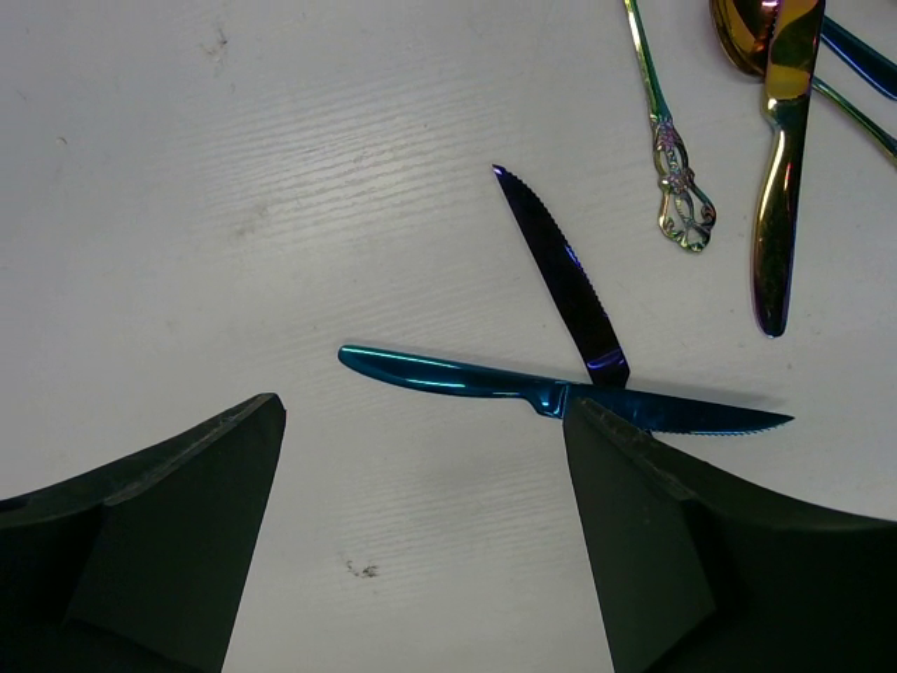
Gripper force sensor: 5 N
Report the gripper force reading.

5 N

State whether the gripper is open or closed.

The gripper is open.

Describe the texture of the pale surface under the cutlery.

Fine, wood-like grain lines

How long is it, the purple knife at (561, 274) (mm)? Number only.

111

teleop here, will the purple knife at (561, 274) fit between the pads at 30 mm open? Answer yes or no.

Yes

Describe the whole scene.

Shiny, colourful metal cutlery lies on a pale, lightly marked surface. Two knives cross near the middle, and more pieces, including another knife and part of a spoon, are at the upper right. Two dark gripper fingers reach in from the bottom corners.

